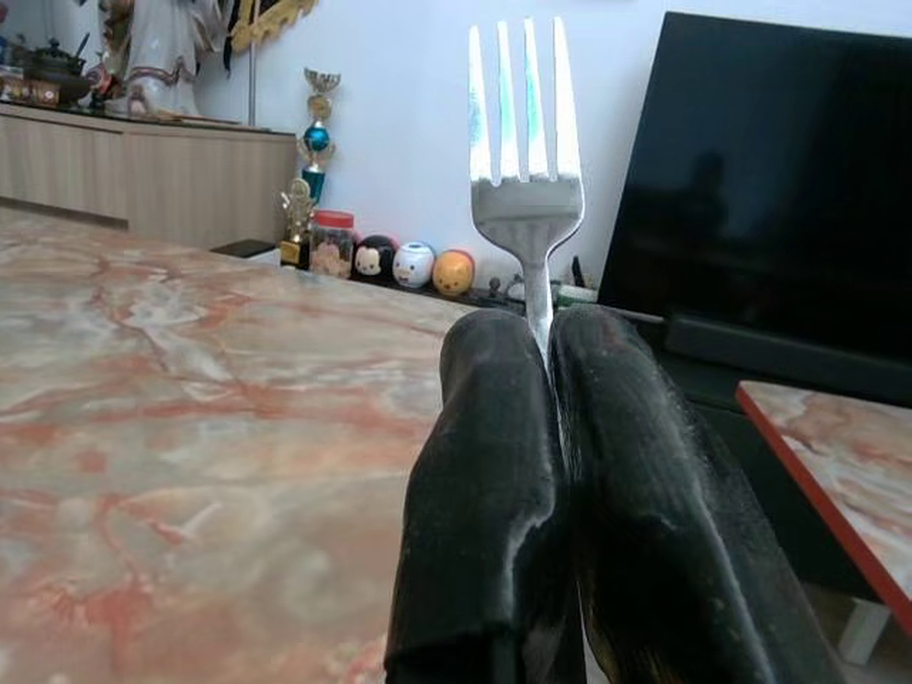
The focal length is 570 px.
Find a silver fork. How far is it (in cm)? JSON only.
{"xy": [527, 217], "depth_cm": 11.6}
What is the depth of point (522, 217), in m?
0.12
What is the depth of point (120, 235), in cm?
87.9
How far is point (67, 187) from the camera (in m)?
1.01
